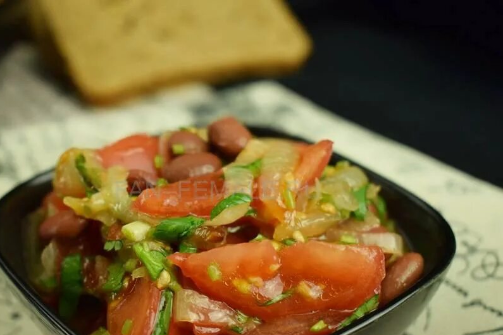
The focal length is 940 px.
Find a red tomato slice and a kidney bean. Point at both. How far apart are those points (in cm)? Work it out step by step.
Red tomato slice: at (328, 277), depth: about 23.2 cm
Kidney bean: at (191, 166), depth: about 25.8 cm
Difference in the image plane: about 4.4 cm
Depth difference = 25.8 - 23.2 = 2.6 cm
Distance = sqrt(difference in the image plane^2 + depth difference^2) = sqrt(4.4^2 + 2.6^2) = 5.1 cm
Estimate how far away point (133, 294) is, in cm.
23.5
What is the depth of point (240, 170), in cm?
25.6
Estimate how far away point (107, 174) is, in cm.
26.2
